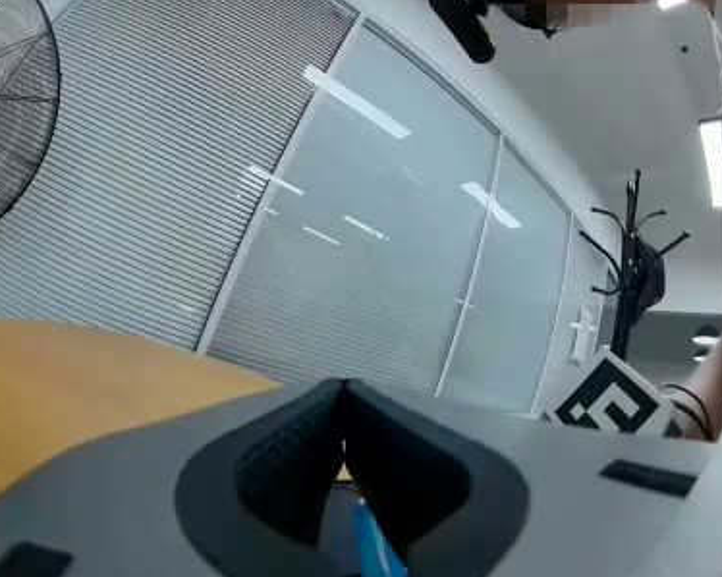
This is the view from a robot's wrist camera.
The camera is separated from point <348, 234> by 1.15m.
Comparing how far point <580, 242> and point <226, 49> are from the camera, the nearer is point <226, 49>.
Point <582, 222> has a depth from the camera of 2.35m.
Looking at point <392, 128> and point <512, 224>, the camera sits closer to point <392, 128>.
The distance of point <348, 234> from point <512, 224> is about 1.18m.
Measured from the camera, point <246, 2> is 0.81m away.
